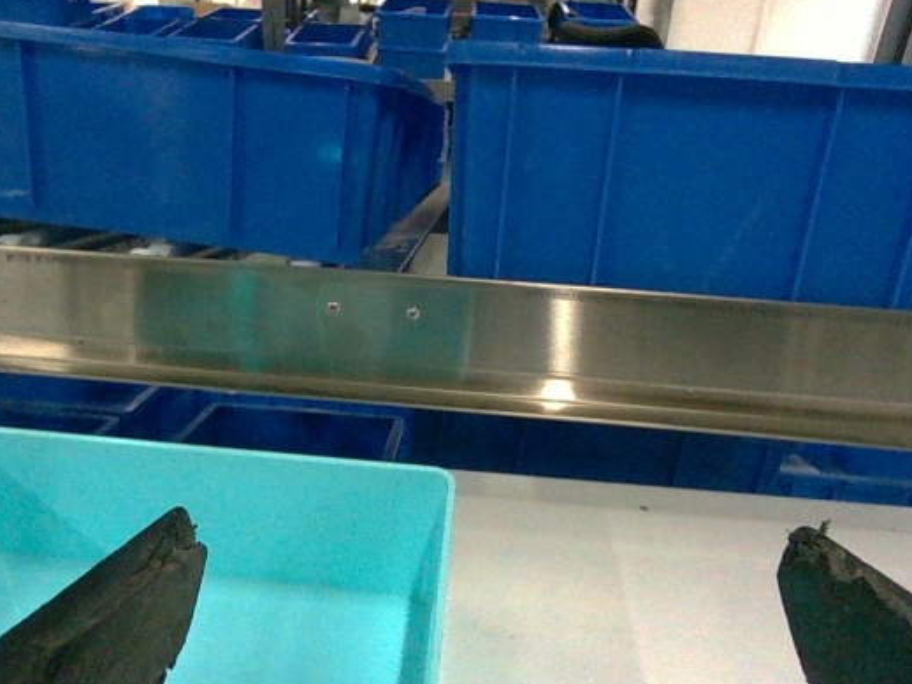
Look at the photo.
Query: Would the hand remain short of the turquoise bin at (303, 676) following a 40 cm forward move along its axis?
Result: No
Query: Which vertical way does the arm shift, in its camera's picture, to aim straight at the turquoise bin at (303, 676)?
Result: Down
Query: Which way to the turquoise bin at (303, 676) from the tool tip, left or right?
Result: Left
